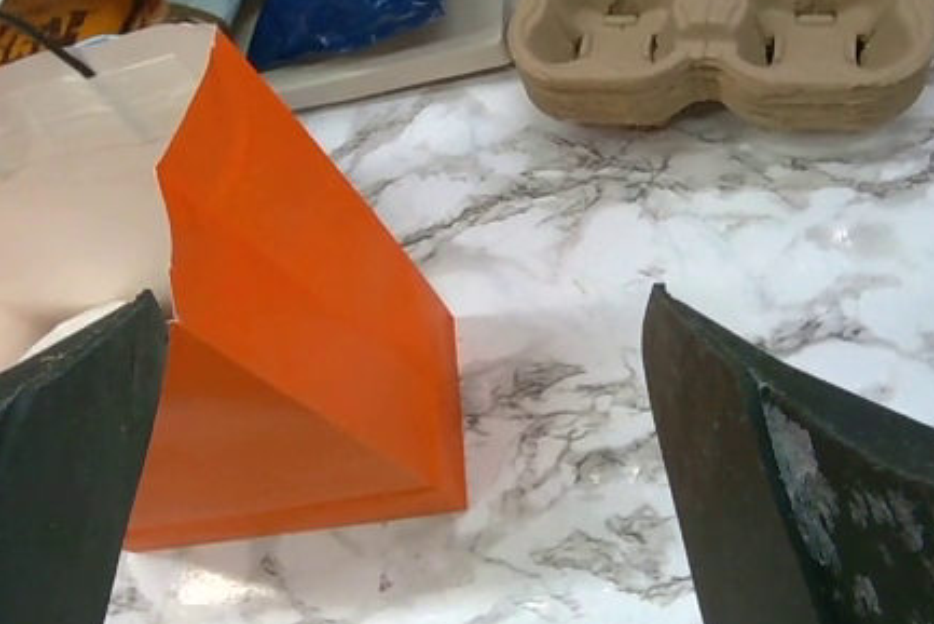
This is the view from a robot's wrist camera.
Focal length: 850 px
Is it a move to the right to line the TCP up with the tan pulp cup carrier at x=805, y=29? (yes/no)
Answer:
Yes.
Check whether the bag at x=57, y=195 lies right of the TCP. (yes/no)
Answer:
No.
distance camera the bag at x=57, y=195
A rough figure will do. Don't use digits.
Answer:
Thirty-seven centimetres.
